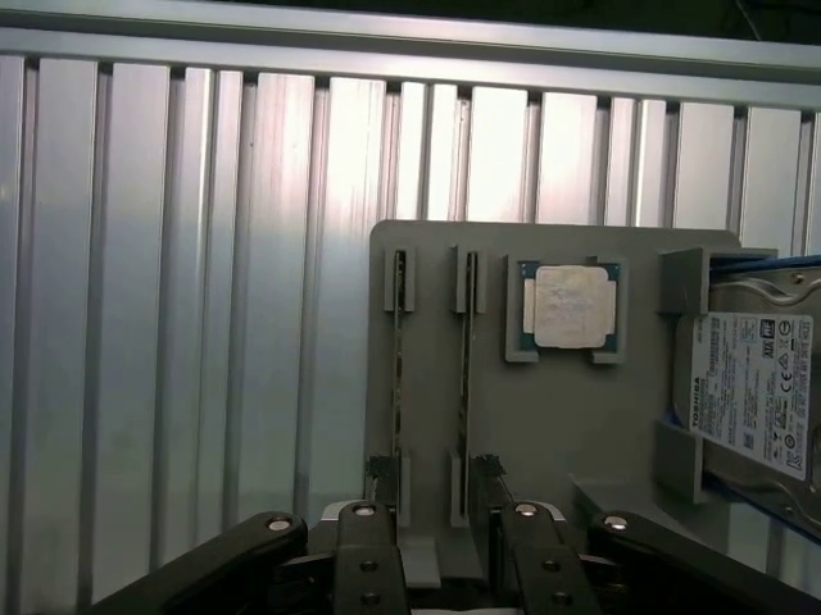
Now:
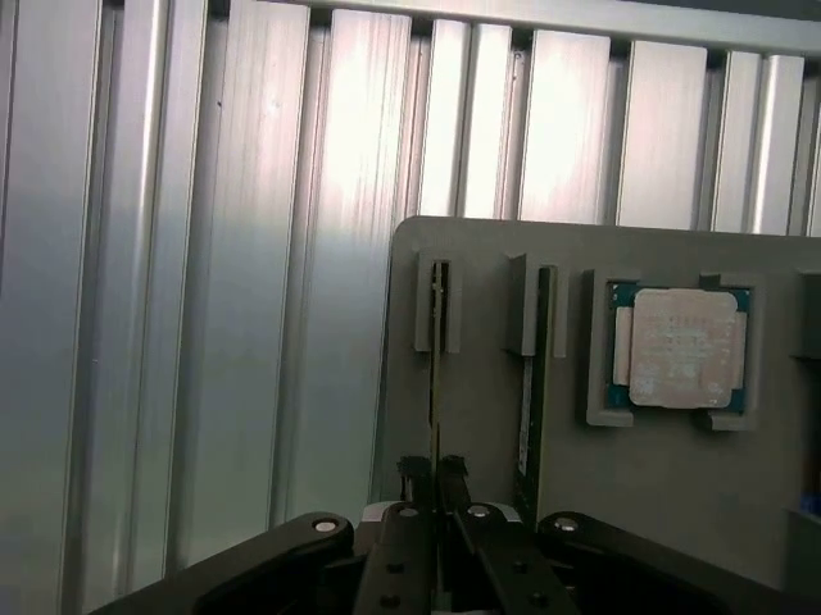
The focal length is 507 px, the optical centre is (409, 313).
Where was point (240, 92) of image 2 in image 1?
[267, 137]
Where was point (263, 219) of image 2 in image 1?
[286, 228]
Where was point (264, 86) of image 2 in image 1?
[284, 132]
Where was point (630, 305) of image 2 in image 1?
[533, 277]
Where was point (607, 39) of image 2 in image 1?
[525, 92]
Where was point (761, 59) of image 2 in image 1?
[635, 102]
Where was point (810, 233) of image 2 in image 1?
[671, 226]
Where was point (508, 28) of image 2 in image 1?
[454, 86]
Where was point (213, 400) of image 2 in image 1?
[255, 350]
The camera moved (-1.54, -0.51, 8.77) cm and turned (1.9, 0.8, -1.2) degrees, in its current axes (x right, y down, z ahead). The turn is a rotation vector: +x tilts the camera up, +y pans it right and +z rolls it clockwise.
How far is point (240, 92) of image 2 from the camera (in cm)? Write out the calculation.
Match in image 1: (267, 137)
Lens distortion: small
Corrected for the turn = (267, 137) rotated by (-1.9, -0.8, 1.2) degrees = (264, 152)
Shift in y = 152 - 92 = 60 px
Pixels from centre = 152 - 313 = -161 px
Depth = (focal length * move down - pixels from centre * move ahead) / shift = (507 * (-0.51) - (-161) * 8.77) / 60 = (-258.57 - (-1411.97)) / 60 = 1153.4 / 60 = 19.2 cm
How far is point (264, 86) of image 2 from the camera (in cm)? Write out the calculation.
Match in image 1: (284, 132)
Lens distortion: small
Corrected for the turn = (284, 132) rotated by (-1.9, -0.8, 1.2) degrees = (282, 148)
Shift in y = 148 - 86 = 62 px
Pixels from centre = 148 - 313 = -165 px
Depth = (focal length * move down - pixels from centre * move ahead) / shift = (507 * (-0.51) - (-165) * 8.77) / 62 = (-258.57 - (-1447.05)) / 62 = 1188.48 / 62 = 19.2 cm
